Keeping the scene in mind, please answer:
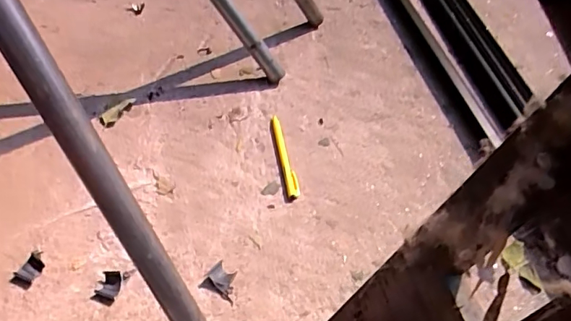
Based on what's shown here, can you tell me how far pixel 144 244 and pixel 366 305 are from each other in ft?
0.527

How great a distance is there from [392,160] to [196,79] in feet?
0.937

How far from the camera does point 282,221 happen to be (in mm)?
554

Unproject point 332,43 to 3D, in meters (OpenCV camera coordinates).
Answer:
(0.071, -0.178, 0.754)

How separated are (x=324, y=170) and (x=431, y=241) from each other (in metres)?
0.356

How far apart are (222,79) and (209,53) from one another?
0.054m

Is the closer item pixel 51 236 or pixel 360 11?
pixel 51 236

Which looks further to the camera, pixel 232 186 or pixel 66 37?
pixel 66 37

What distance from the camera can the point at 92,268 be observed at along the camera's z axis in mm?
502

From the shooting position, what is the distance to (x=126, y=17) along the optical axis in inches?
29.68

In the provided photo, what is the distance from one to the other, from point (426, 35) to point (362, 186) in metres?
0.325

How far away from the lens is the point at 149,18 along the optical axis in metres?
0.760

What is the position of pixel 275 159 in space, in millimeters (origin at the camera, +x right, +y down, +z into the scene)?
(-13, -1, 608)

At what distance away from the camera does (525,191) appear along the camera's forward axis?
0.667 feet

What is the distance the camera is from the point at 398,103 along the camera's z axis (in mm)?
681

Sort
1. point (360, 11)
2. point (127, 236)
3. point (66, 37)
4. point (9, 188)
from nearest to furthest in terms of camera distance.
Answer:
point (127, 236) → point (9, 188) → point (66, 37) → point (360, 11)

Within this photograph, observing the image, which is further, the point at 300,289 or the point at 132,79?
the point at 132,79

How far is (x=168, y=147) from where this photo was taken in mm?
609

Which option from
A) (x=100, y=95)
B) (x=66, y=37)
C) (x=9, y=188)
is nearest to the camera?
(x=9, y=188)

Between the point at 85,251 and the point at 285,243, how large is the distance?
20.7cm

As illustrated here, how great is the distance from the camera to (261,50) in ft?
2.169

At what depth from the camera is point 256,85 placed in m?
0.687

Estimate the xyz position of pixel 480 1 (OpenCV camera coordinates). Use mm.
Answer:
(349, -285, 891)
